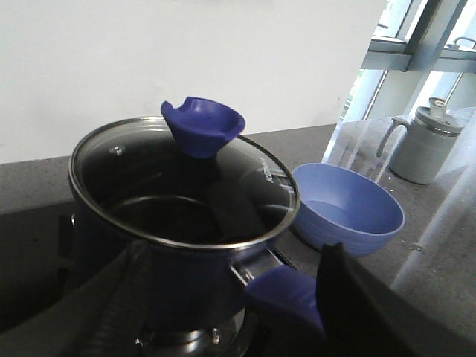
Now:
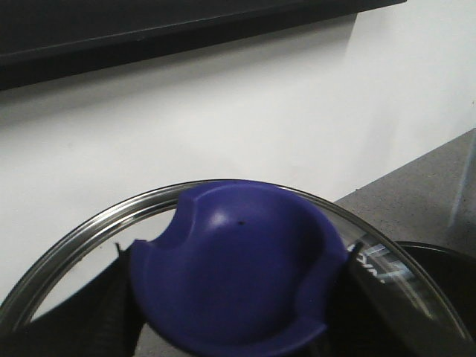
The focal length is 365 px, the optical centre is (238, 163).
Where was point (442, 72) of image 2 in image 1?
[314, 56]
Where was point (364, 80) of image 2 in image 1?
[240, 29]
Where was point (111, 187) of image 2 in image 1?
out of view
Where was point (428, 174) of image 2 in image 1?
[283, 142]
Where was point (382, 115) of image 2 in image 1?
[254, 73]
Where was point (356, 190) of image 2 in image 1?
hidden
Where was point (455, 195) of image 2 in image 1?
[297, 161]
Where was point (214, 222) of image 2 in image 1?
moved
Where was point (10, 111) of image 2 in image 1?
out of view
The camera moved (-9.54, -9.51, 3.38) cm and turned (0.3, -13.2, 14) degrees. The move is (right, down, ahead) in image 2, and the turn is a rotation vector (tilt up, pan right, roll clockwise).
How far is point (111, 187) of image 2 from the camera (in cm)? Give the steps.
In image 1: out of view, so can't triangulate
Depth ≈ 37.0 cm
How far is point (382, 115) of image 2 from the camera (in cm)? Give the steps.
In image 1: (254, 73)
Lens distortion: small
Corrected for the turn = (254, 73) rotated by (-0.3, 13.2, -14) degrees = (317, 61)
Shift in x = 317 − 382 = -65 px
Pixels from centre = 317 − 238 = 79 px
Depth = (focal length × move right − pixels from centre × move ahead) ÷ shift = (365 × (-9.54) − 79 × 3.38) ÷ (-65) = (-3482.1 − 267.02) ÷ (-65) = -3749.12 ÷ (-65) = 57.7 cm
